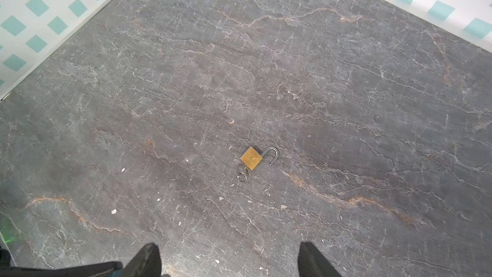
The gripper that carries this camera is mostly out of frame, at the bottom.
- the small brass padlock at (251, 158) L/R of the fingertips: right
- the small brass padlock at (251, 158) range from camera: 32.0 cm
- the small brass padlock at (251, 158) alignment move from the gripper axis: right: 3.6 cm and down: 8.6 cm
